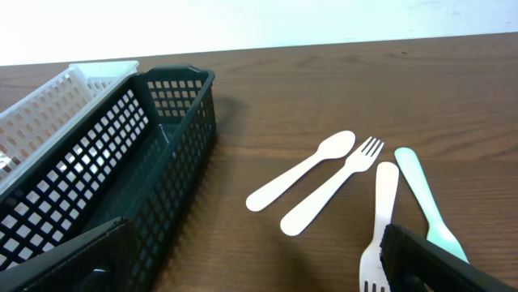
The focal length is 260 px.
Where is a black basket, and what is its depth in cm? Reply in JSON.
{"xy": [117, 169], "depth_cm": 32.9}
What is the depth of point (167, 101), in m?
0.372
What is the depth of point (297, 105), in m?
0.406
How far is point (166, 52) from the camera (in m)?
0.623
